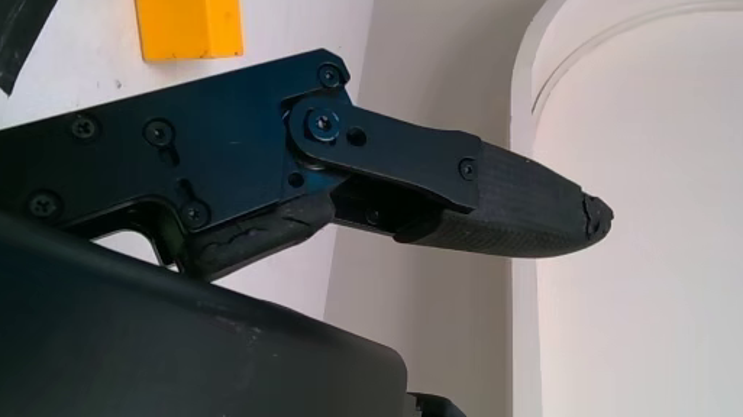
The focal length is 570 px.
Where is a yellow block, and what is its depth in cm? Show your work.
Position in the image: (187, 9)
Edges: (138, 17), (240, 11)
Size in the image = √((240 − 138)² + (17 − 11)²) = 102 px
True size ≈ 5.8 cm
Distance = focal length × true size / size in the image = 570 × 5.8 / 102 = 32.4 cm
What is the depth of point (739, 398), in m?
0.542
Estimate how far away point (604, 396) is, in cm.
56.6
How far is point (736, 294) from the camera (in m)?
0.580
